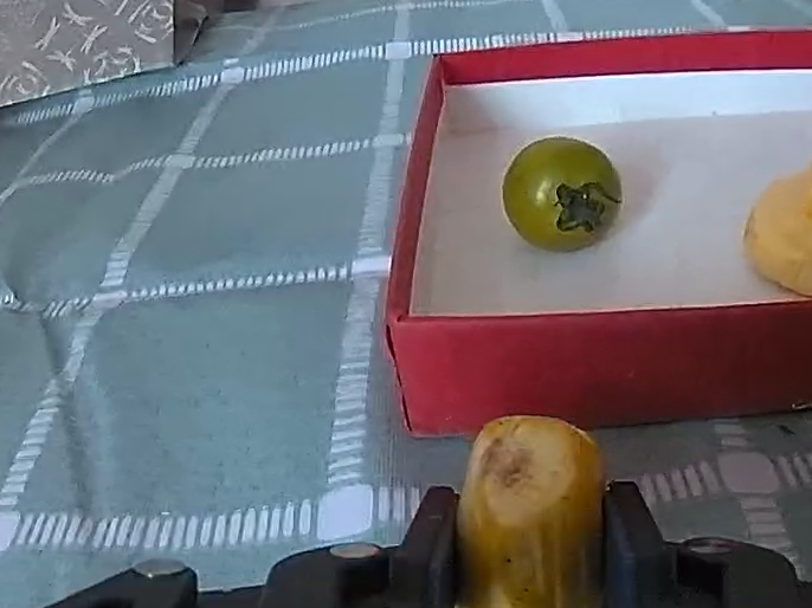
Query: A crop window starts centred on the image; to bring it closer to the green tomato near (555,188), should it slide left or right?
[A] left
[B] right
Result: B
Query: Which side edge of the image, left or right, would the green tomato near (555,188) reach first if pushed sideways along the shortest route out?
[A] right
[B] left
Result: A
